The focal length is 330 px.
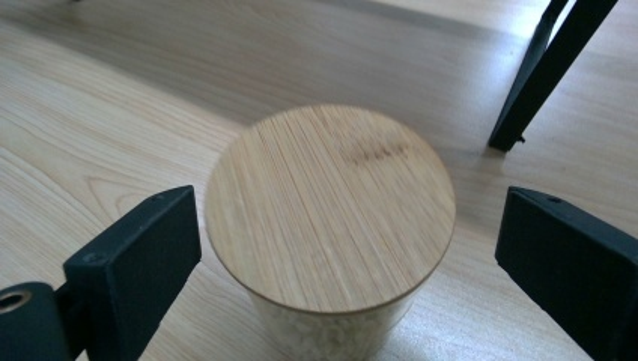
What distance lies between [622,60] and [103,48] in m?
0.422

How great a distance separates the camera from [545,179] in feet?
0.599

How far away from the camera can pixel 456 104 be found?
0.222 meters

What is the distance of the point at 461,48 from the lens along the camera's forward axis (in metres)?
0.263

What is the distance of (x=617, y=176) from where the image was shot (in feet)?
0.601

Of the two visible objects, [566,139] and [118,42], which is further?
[118,42]

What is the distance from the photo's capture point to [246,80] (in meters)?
0.245

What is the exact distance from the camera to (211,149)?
0.676 feet

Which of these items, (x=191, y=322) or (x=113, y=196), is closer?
(x=191, y=322)

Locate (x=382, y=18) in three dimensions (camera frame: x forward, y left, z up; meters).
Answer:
(0.298, -0.059, 0.148)

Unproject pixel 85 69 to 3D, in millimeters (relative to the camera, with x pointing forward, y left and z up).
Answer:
(261, 187, 89)

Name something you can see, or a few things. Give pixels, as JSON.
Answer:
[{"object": "round bamboo lid", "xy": [331, 206]}]

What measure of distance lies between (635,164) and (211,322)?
0.245 meters

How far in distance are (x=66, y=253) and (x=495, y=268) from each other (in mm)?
210

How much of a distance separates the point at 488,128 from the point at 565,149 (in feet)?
0.147

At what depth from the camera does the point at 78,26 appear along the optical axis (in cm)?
30.6

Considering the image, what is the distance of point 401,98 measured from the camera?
226mm

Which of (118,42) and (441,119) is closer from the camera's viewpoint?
(441,119)
